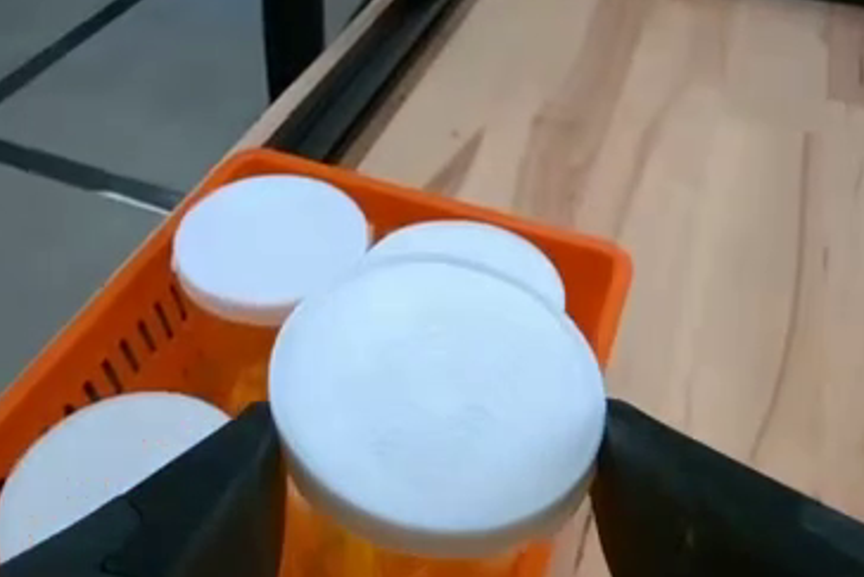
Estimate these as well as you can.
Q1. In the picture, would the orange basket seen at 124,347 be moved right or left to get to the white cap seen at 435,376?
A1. right

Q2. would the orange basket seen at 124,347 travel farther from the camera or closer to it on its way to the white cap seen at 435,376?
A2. closer

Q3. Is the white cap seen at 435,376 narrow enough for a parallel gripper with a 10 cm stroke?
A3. Yes.

